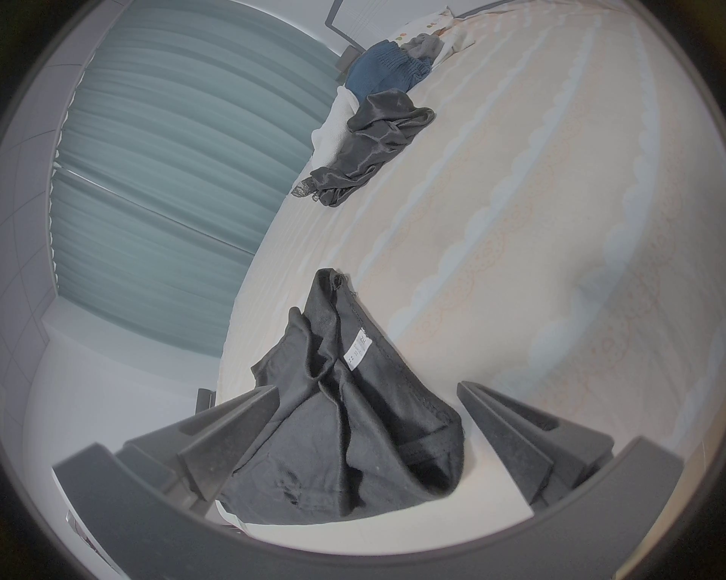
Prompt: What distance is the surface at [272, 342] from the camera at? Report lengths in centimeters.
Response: around 33.6 cm

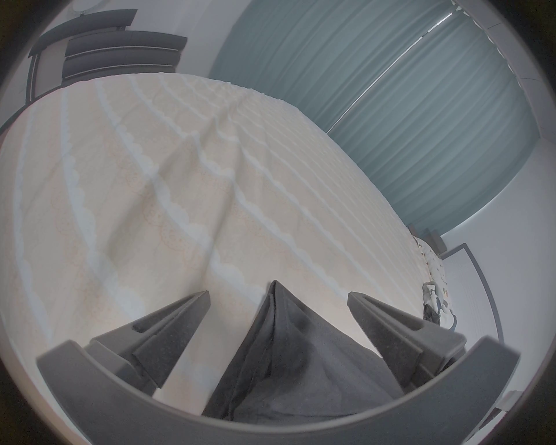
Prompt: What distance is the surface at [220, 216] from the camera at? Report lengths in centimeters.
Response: around 14.6 cm

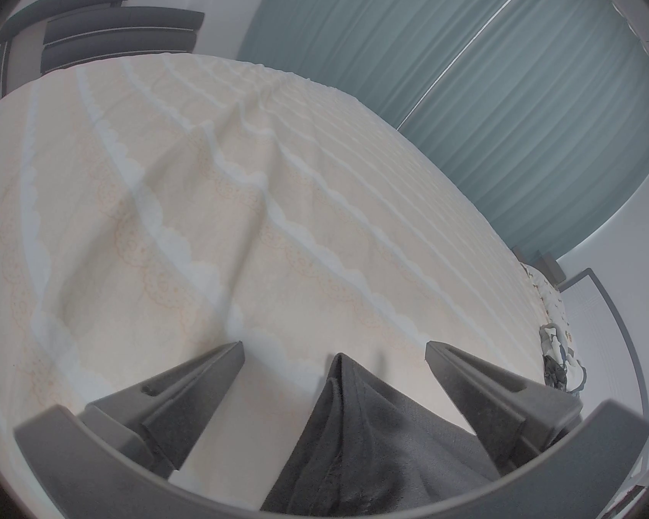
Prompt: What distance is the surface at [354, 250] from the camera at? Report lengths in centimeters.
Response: around 17.3 cm

